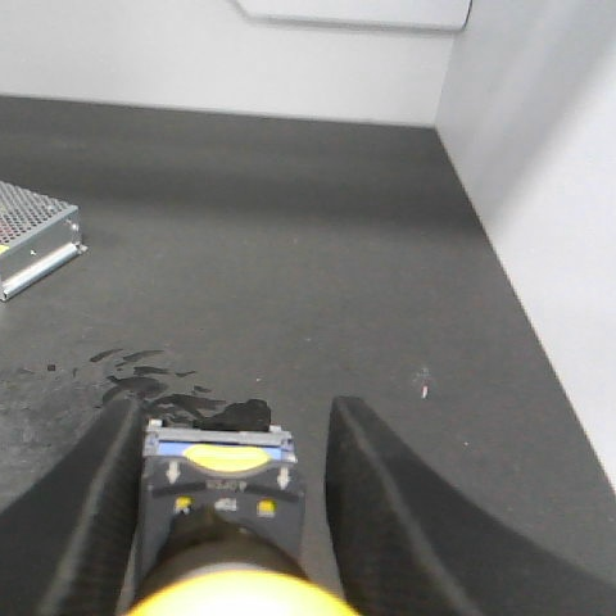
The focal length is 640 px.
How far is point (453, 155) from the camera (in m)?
0.767
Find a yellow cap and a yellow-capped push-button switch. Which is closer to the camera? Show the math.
Yellow cap: pixel (252, 593), depth: about 7.1 cm
Yellow-capped push-button switch: pixel (223, 458), depth: about 10.7 cm
Depths: 7.1 < 10.7
Closer to the camera: yellow cap
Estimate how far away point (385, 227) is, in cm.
62.7
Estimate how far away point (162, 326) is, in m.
0.481
